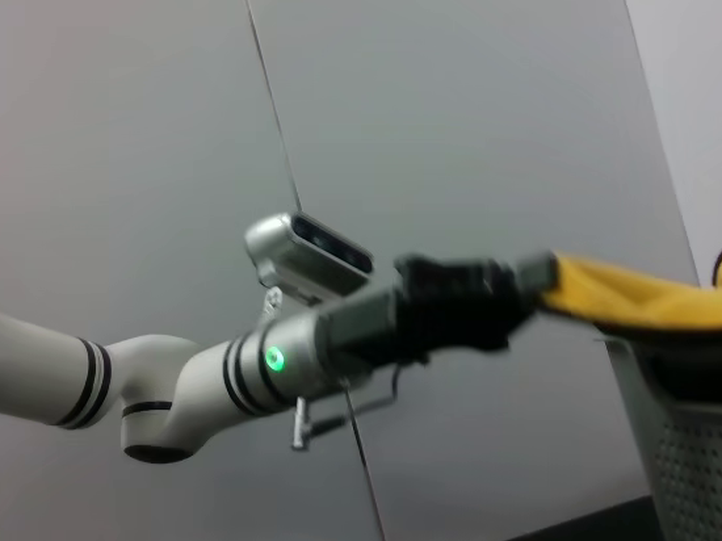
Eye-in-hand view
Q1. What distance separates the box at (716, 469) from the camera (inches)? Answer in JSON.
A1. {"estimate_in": 16.4}

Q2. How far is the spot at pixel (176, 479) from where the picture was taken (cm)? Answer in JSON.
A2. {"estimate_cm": 67.0}

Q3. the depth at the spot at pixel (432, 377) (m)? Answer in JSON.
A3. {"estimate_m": 0.721}

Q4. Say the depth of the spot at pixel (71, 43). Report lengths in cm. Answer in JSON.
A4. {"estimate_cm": 66.9}

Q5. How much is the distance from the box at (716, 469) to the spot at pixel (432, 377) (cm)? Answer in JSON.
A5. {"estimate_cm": 32.6}

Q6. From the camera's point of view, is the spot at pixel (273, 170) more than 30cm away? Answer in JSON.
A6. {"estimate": true}

